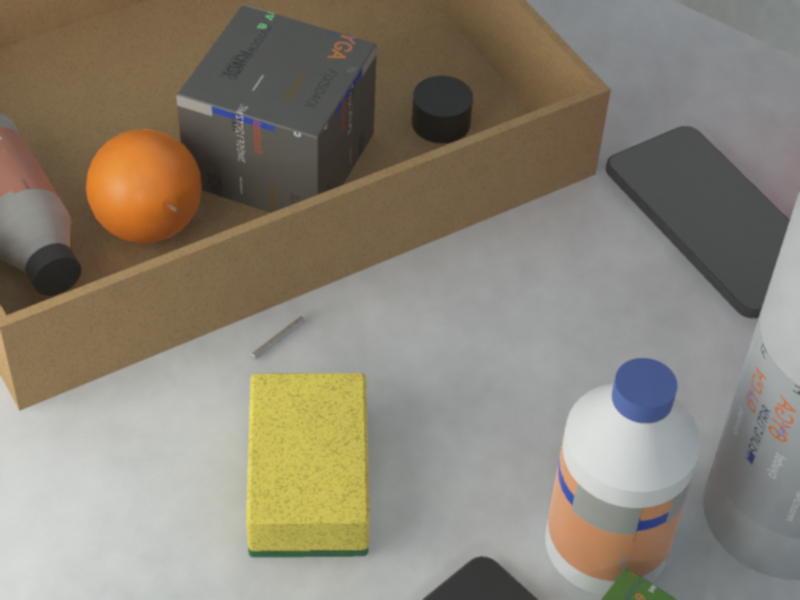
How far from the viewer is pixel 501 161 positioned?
1010mm

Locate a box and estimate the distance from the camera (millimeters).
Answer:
(278,110), 984 millimeters

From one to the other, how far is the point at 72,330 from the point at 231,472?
11.8 centimetres

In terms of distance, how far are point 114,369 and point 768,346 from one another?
38.3cm

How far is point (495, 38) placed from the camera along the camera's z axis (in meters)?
1.11

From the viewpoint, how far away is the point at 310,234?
0.96m

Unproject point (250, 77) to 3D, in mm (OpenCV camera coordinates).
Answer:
(-91, -136, 1002)

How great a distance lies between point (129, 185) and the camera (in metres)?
0.97

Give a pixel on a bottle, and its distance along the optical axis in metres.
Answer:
(33,218), 0.965 metres

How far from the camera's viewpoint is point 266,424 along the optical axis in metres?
0.89

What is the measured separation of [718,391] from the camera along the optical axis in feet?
3.16

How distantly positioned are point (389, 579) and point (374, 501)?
1.96 inches

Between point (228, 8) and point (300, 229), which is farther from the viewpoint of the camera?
point (228, 8)

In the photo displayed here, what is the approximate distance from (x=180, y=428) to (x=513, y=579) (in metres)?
0.21

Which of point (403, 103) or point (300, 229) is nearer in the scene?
point (300, 229)

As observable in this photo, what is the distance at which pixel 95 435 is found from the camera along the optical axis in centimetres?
92.5

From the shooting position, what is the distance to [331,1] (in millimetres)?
1174

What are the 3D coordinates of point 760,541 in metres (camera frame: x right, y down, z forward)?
(0.190, 0.127, 0.864)

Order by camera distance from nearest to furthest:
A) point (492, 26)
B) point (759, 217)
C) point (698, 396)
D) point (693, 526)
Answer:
point (693, 526) → point (698, 396) → point (759, 217) → point (492, 26)
